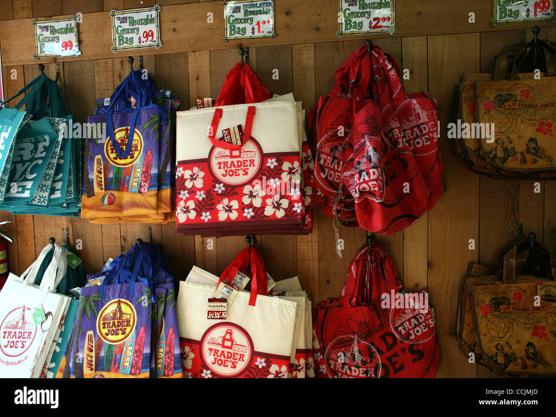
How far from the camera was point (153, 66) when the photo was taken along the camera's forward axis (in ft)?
5.56

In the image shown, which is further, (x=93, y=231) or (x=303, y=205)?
(x=93, y=231)

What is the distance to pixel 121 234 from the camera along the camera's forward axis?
5.78 feet

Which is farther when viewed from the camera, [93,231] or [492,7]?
[93,231]

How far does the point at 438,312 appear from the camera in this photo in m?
1.61

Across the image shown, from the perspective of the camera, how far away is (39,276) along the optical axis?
5.64 ft

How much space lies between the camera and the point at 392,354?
4.95 feet

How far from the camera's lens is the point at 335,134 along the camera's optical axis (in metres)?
1.44

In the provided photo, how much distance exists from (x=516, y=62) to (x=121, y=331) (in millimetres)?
1907

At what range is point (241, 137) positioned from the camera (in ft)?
4.70

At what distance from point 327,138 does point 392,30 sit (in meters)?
0.57

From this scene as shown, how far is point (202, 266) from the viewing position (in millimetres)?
1719

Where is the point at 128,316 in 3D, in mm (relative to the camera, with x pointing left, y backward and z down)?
(612, -1518, 443)

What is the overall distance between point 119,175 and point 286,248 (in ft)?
2.58

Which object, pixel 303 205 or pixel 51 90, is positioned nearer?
pixel 303 205

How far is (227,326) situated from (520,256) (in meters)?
1.23

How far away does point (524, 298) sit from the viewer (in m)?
1.46

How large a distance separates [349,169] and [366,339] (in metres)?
0.71

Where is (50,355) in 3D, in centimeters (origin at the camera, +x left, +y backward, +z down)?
(98, -159, 63)
